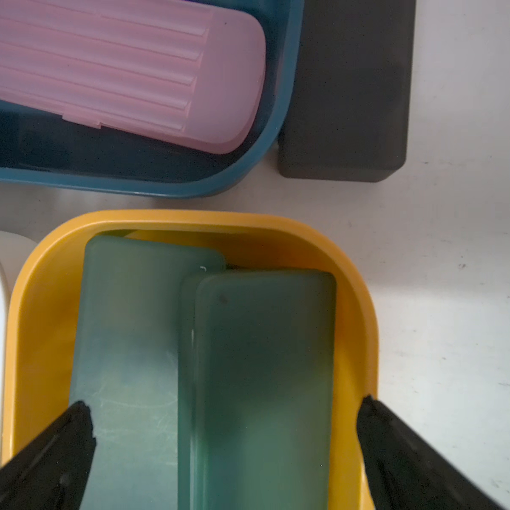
[request] Distance between end-effector fingertips and the yellow tub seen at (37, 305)? Answer in m. No need to be exact.
[reply] 0.10 metres
